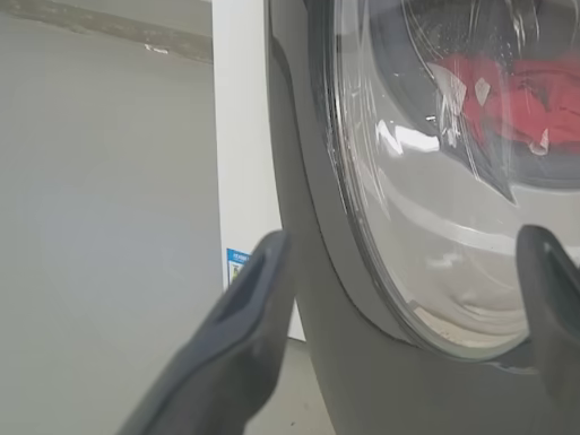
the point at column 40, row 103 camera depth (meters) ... 1.26
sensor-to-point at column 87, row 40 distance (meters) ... 1.49
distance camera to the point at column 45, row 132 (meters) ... 1.16
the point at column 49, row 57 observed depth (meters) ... 1.44
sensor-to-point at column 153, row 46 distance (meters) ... 1.40
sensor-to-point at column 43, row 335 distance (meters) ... 0.76
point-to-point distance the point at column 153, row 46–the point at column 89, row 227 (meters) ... 0.64
